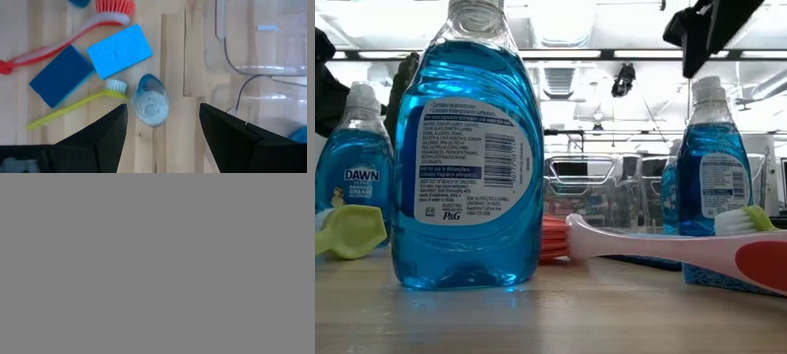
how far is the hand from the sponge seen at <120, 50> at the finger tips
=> 7.9 in, roughly.
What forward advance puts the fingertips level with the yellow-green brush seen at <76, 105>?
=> Around 6.2 in forward.
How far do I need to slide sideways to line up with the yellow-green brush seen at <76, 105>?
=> Approximately 5.9 in left.
